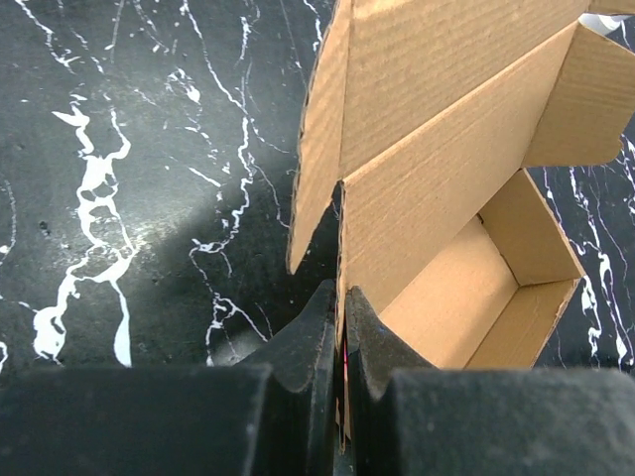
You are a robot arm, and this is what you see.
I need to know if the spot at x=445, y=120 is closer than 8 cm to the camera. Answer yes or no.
No
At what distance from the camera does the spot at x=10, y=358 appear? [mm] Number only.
177
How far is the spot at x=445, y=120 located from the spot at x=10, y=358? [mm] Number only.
190
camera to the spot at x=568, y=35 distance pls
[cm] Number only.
18.6
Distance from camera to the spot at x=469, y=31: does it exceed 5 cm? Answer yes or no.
Yes
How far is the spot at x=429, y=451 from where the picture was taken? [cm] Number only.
2.9
